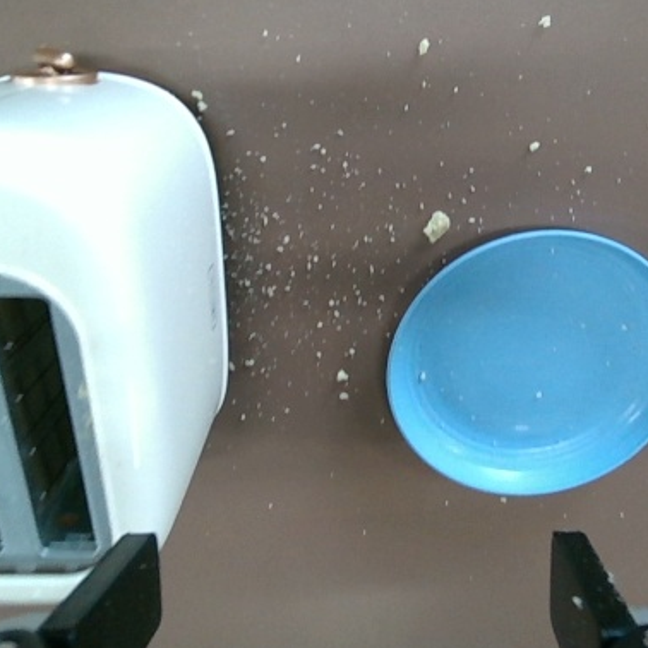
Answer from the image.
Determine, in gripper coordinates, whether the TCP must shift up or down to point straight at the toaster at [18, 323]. up
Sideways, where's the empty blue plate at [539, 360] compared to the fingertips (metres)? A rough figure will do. right by 0.10 metres
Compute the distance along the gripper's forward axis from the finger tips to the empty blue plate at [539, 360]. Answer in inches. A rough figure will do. about 11 inches
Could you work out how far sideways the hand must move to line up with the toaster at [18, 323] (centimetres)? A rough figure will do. left by 15 centimetres
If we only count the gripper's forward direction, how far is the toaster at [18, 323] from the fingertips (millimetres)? about 111 millimetres
